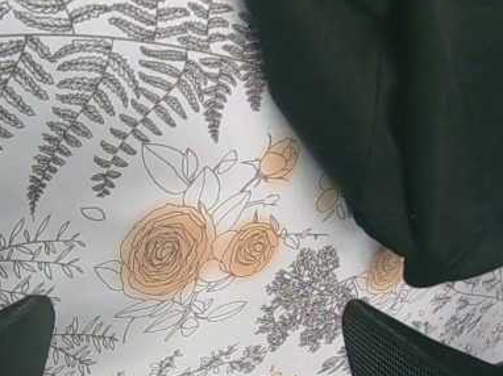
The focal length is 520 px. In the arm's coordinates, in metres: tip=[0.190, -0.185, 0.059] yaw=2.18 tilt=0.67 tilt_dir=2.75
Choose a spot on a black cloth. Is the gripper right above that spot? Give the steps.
Black cloth: at (447, 62)
Spot straight below the gripper: (125, 242)
Gap right in the image ≈ 0.105 m
Gap up in the image ≈ 0.056 m
Image right, in the arm's axes = (cos(yaw), sin(yaw)) = (cos(2.18), sin(2.18)) = (-0.572, 0.820)
Image up, in the arm's axes = (-sin(yaw), cos(yaw)) = (-0.820, -0.572)
Move = gap right · image right + gap up · image up = 0.105 · (-0.572, 0.820) + 0.056 · (-0.820, -0.572) = (-0.106, 0.054) m
New position = tip + move = (0.190, -0.185) + (-0.106, 0.054) = (0.084, -0.131) m
Length of the move = √((-0.106)² + 0.054²) = 0.119 m
Lined up (within 0.02 m)? 0.119 ≥ 0.02, so no
